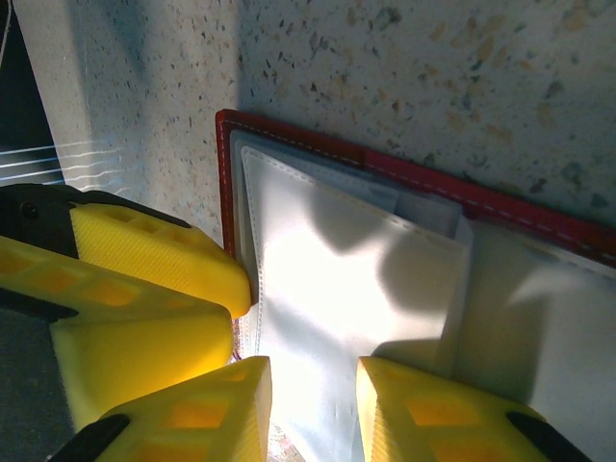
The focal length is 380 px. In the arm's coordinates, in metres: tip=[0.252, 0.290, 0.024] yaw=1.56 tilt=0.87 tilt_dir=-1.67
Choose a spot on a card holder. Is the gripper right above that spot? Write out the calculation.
Card holder: at (539, 217)
Going straight down, the gripper lands at: (346, 355)
Error right in the picture ≈ 0.037 m
Error up in the picture ≈ 0.047 m
Picture right, in the arm's axes = (cos(yaw), sin(yaw)) = (cos(1.56), sin(1.56)) = (0.011, 1.000)
Picture up, in the arm's axes = (-sin(yaw), cos(yaw)) = (-1.000, 0.011)
Move = error right · picture right + error up · picture up = 0.037 · (0.011, 1.000) + 0.047 · (-1.000, 0.011) = (-0.047, 0.038) m
Target = tip + move = (0.252, 0.290) + (-0.047, 0.038) = (0.205, 0.328) m
Distance to move = √((-0.047)² + 0.038²) = 0.060 m
Lined up (within 0.02 m)? 0.060 ≥ 0.02, so no
